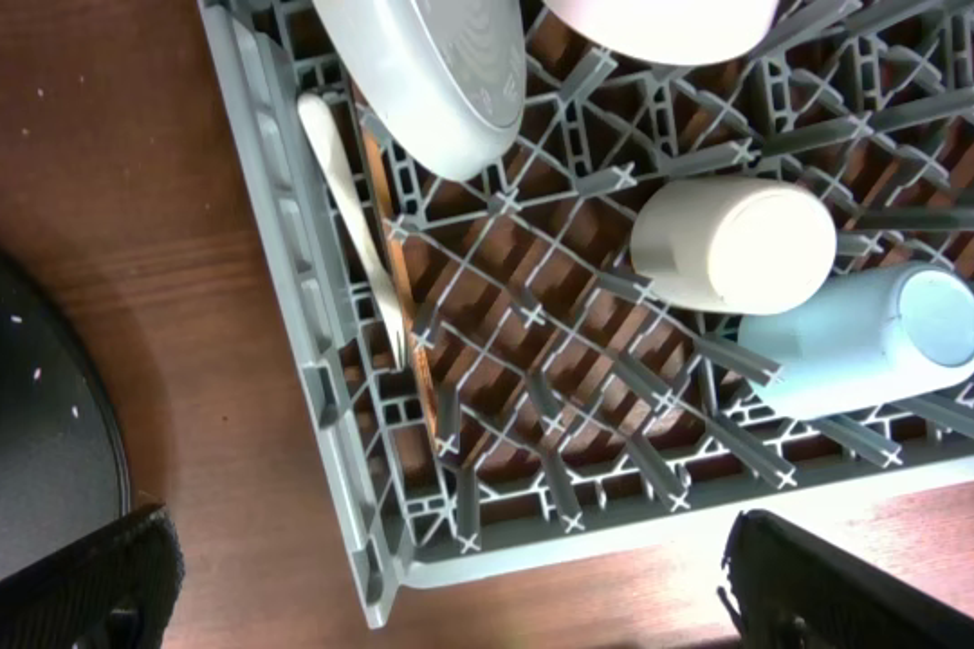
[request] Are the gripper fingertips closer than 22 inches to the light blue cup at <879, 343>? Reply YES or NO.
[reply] YES
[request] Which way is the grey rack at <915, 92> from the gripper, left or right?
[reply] My answer: right.
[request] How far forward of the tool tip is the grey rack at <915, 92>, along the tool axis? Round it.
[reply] Close to 28 centimetres.
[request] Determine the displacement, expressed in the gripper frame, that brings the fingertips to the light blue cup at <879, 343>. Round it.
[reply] It's 19 centimetres right, 4 centimetres down and 16 centimetres forward in the gripper's frame.
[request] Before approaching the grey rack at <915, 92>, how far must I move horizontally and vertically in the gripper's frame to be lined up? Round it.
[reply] The in-plane displacement from the gripper axis to the grey rack at <915, 92> amounts to 26 centimetres right and 5 centimetres up.
